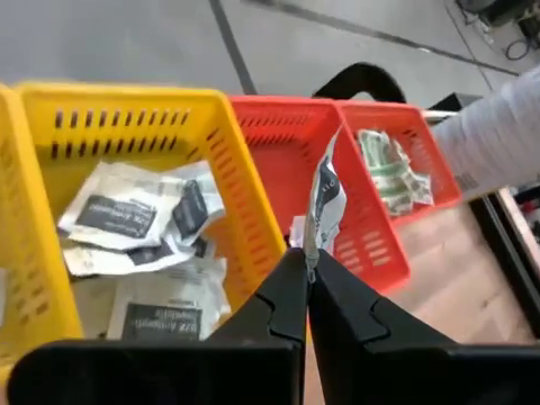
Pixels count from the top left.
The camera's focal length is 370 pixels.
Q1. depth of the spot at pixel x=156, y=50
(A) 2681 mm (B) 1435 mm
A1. (B) 1435 mm

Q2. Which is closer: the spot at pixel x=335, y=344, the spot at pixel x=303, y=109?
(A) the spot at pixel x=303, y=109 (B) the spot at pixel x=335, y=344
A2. (B) the spot at pixel x=335, y=344

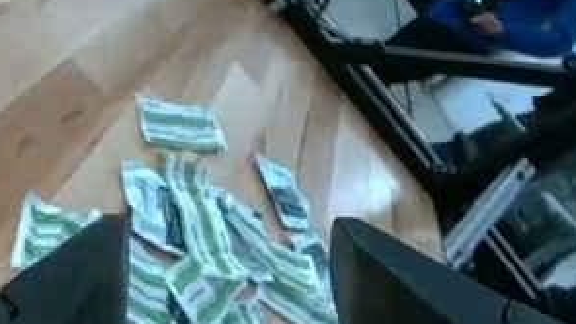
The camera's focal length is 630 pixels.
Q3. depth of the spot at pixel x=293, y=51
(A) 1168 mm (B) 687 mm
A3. (B) 687 mm

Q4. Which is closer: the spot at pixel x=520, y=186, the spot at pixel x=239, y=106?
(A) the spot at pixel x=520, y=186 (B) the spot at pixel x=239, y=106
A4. (B) the spot at pixel x=239, y=106

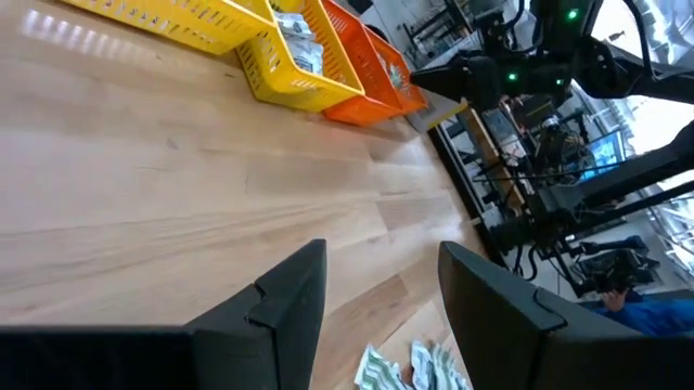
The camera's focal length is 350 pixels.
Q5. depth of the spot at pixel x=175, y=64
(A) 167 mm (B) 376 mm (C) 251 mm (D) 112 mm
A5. (C) 251 mm

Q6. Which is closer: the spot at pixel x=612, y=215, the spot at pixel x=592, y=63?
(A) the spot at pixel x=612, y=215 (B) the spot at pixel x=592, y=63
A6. (B) the spot at pixel x=592, y=63

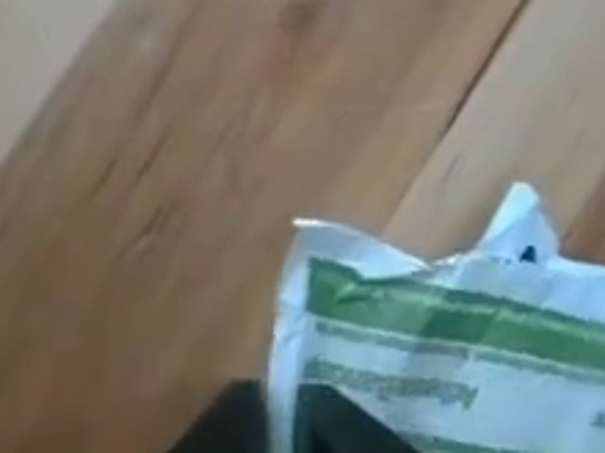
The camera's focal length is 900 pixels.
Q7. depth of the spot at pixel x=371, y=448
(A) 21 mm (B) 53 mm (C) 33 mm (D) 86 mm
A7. (D) 86 mm

